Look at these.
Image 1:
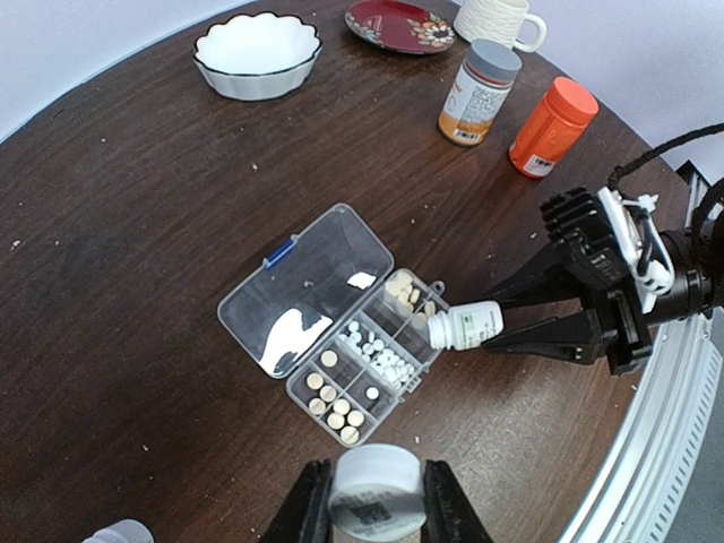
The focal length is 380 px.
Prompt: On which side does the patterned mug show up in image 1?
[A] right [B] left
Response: [A]

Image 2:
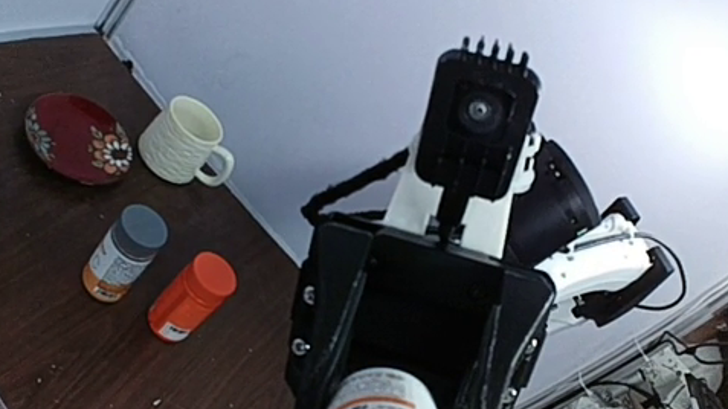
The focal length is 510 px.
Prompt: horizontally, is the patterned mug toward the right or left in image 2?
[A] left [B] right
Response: [A]

